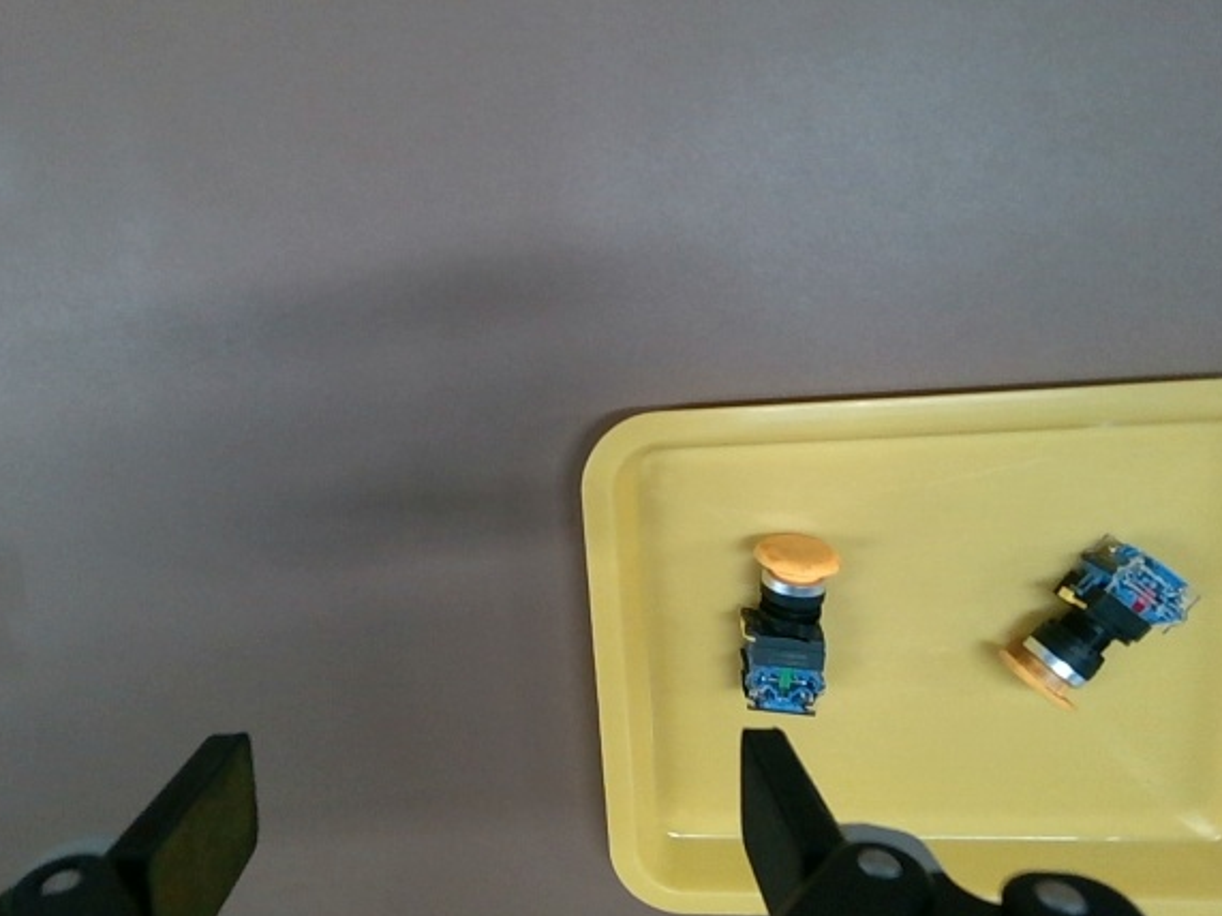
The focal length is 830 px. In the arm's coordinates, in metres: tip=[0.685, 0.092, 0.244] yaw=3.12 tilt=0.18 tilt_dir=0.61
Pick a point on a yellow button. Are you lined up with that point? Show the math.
Yellow button: at (797, 559)
Going straight down, the gripper lands at: (592, 471)
Offset right in the image ~ 0.093 m
Offset up in the image ~ -0.040 m
Image right, in the arm's axes = (cos(yaw), sin(yaw)) = (cos(3.12), sin(3.12)) = (-1.000, 0.022)
Image up, in the arm's axes = (-sin(yaw), cos(yaw)) = (-0.022, -1.000)
Move = offset right * image right + offset up * image up = 0.093 * (-1.000, 0.022) + (-0.040) * (-0.022, -1.000) = (-0.092, 0.042) m
Target = tip + move = (0.685, 0.092) + (-0.092, 0.042) = (0.593, 0.134) m
Length of the move = sqrt((-0.092)**2 + 0.042**2) = 0.101 m
Lined up (within 0.02 m)? 0.101 >= 0.02, so no
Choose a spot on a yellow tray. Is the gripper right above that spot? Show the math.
Yellow tray: at (959, 504)
Going straight down, the gripper lands at: (592, 471)
Offset right in the image ~ 0.169 m
Offset up in the image ~ -0.019 m
Image right, in the arm's axes = (cos(yaw), sin(yaw)) = (cos(3.12), sin(3.12)) = (-1.000, 0.022)
Image up, in the arm's axes = (-sin(yaw), cos(yaw)) = (-0.022, -1.000)
Move = offset right * image right + offset up * image up = 0.169 * (-1.000, 0.022) + (-0.019) * (-0.022, -1.000) = (-0.169, 0.023) m
Target = tip + move = (0.685, 0.092) + (-0.169, 0.023) = (0.516, 0.115) m
Length of the move = sqrt((-0.169)**2 + 0.023**2) = 0.171 m
Lined up (within 0.02 m)? 0.171 >= 0.02, so no
